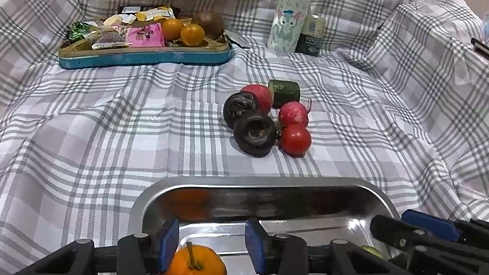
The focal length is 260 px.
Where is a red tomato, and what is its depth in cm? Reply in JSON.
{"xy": [296, 138], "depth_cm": 26.4}
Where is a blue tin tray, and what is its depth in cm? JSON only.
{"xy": [77, 55], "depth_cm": 35.6}
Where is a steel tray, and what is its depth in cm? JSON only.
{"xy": [320, 210], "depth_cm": 24.1}
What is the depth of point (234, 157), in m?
0.266
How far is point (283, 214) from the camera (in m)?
0.237
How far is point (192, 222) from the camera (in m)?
0.224
